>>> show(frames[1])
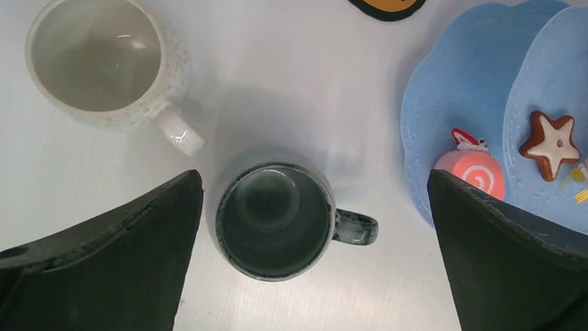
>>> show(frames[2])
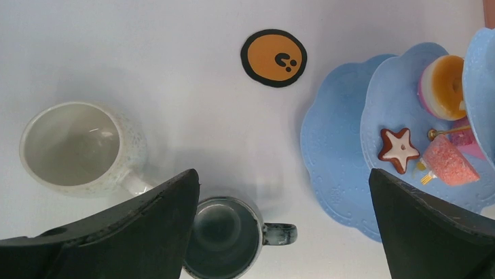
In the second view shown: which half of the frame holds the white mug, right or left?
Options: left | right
left
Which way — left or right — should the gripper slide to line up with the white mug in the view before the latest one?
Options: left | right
left
